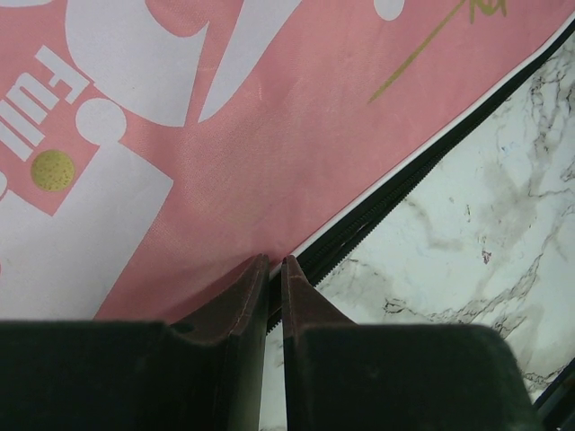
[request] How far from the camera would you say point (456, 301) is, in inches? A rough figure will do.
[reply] It's about 8 in away.
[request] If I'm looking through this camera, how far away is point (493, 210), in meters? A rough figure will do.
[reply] 0.21 m.
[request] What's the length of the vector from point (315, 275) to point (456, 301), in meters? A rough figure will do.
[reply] Best guess: 0.09 m.
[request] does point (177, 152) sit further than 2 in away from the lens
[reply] Yes
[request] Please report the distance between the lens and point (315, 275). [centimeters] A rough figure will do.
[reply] Around 17 cm.
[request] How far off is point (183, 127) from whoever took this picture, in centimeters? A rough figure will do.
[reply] 14 cm or so.
